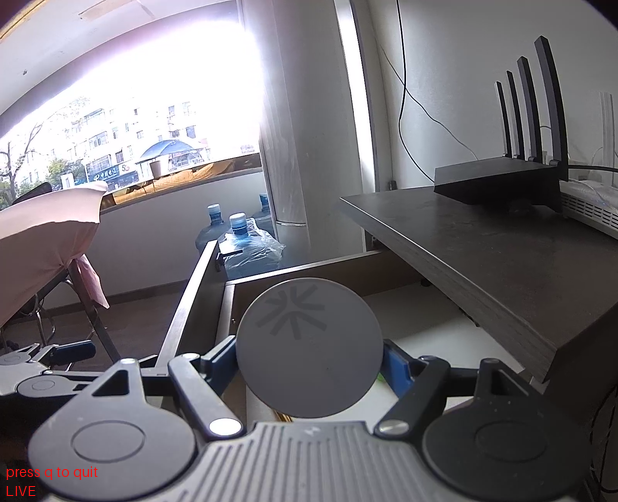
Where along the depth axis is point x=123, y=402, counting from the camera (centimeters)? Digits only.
5.8
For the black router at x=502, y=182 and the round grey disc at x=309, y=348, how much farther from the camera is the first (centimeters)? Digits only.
12.5
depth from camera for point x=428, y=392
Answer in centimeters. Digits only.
7.1
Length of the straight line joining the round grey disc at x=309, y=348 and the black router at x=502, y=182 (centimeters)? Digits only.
27.6
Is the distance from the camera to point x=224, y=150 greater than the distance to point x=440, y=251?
Yep.
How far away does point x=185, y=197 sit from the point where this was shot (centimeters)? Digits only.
140.4
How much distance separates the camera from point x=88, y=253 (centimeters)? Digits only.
143.5
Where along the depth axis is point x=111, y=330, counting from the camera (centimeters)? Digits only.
128.6
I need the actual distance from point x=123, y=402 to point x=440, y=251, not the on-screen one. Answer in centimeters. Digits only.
22.3
